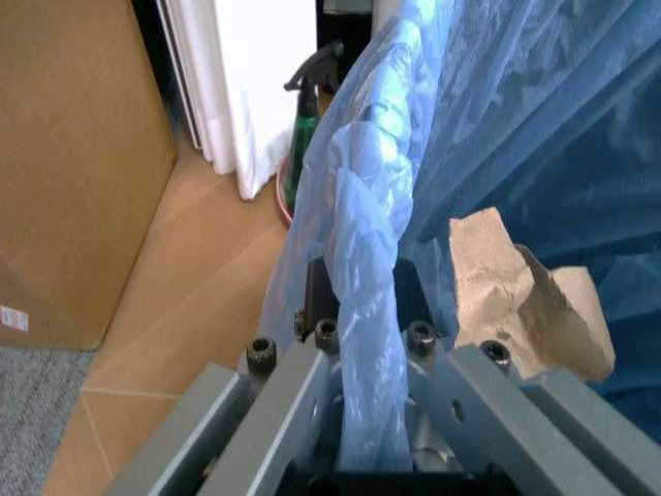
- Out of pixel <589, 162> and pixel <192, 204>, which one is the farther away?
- Pixel <192, 204>
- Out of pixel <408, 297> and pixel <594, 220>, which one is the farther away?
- Pixel <594, 220>
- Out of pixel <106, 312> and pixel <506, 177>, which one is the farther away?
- Pixel <106, 312>
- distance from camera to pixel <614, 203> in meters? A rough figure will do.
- 0.18 metres
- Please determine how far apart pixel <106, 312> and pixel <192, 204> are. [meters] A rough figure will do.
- 0.20 metres
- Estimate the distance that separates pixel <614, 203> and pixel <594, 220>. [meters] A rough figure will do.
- 0.01 metres
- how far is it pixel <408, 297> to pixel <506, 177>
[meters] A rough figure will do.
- 0.13 metres
